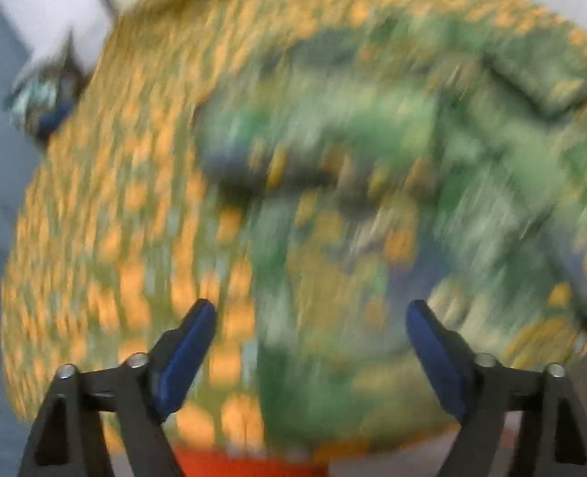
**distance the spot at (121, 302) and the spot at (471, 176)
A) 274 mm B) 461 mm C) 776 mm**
B)

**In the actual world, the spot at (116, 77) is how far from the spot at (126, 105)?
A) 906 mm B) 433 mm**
B)

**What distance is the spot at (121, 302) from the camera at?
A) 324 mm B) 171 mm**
A)

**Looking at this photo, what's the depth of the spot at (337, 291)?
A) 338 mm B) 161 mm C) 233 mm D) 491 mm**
C)

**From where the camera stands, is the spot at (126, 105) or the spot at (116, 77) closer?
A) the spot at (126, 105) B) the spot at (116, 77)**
A)

